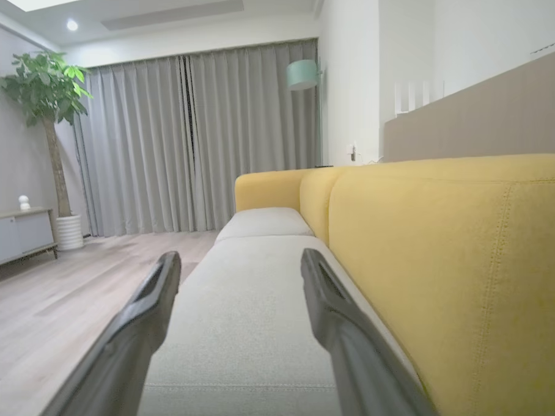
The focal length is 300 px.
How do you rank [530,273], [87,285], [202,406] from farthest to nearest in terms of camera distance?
[87,285]
[202,406]
[530,273]

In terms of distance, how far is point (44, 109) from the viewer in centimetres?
271.1

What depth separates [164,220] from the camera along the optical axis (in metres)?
3.587

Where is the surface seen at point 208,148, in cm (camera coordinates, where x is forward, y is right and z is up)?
(352.6, -81.2, 69.8)

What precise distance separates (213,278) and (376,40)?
1.482 metres

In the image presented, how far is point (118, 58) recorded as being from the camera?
333.9cm

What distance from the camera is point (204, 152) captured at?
3.529 metres

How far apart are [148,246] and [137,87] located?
6.222 feet

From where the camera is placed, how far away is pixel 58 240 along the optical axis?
2.625 m

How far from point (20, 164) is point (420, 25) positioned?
3303 millimetres

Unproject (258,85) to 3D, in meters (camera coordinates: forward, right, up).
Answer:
(3.471, -0.223, 1.348)

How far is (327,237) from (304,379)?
1114mm

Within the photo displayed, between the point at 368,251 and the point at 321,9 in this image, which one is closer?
the point at 368,251

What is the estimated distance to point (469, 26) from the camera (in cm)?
138.5

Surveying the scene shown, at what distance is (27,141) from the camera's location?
8.911ft

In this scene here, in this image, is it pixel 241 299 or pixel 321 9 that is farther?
pixel 321 9

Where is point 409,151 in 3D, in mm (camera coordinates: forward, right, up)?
(1391, 557, 235)

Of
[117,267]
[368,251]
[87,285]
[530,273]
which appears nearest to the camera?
[530,273]

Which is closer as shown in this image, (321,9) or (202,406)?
(202,406)

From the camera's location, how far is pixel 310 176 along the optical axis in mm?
2140

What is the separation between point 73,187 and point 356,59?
10.598ft

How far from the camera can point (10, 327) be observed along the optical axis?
128.6 centimetres

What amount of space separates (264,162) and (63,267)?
2.303 m
